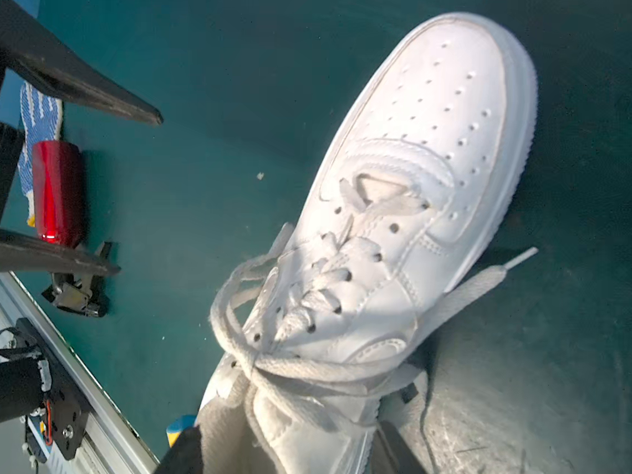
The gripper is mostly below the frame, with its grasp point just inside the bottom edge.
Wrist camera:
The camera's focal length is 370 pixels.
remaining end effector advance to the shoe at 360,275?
6.5 cm

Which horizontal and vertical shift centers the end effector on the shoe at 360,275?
Right: 3.4 cm, then up: 0.4 cm

